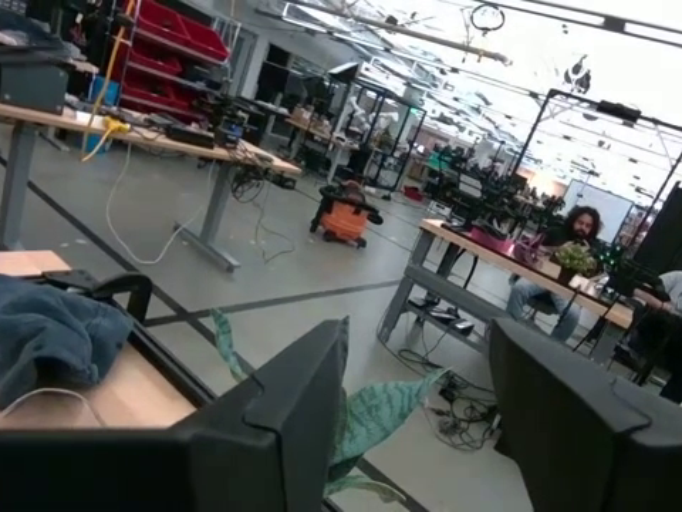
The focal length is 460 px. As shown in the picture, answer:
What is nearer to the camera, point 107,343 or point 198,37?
point 107,343

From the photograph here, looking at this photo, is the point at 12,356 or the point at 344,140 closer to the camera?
the point at 12,356

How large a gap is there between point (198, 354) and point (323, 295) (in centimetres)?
125.0

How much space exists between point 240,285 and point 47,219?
3.930 ft

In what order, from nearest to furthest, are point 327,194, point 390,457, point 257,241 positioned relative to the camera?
point 390,457 < point 257,241 < point 327,194

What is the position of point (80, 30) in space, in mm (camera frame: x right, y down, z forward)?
(-2216, -1921, 4037)

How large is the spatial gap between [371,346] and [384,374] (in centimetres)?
28.2

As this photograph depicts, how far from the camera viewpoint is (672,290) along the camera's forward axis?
234.2 cm

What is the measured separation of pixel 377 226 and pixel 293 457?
5401mm

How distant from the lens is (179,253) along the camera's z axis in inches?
119.86

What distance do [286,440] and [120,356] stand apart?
621 mm

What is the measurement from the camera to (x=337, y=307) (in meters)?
3.128

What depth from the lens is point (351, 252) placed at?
4420mm

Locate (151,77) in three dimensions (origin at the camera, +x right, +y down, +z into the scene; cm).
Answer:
(-187.6, -177.3, 467.3)

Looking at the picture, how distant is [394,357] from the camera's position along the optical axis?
2735 mm

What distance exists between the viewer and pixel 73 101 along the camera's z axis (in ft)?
7.448

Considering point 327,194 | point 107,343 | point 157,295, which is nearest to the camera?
point 107,343

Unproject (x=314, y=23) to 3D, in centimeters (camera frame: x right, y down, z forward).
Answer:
(-29.6, -270.0, 535.8)

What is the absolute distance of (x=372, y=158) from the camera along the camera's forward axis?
18.120 ft

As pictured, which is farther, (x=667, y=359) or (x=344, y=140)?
(x=344, y=140)

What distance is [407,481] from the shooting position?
5.874 ft

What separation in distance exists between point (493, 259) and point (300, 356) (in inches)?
98.73

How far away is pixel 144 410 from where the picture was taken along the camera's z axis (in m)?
0.533
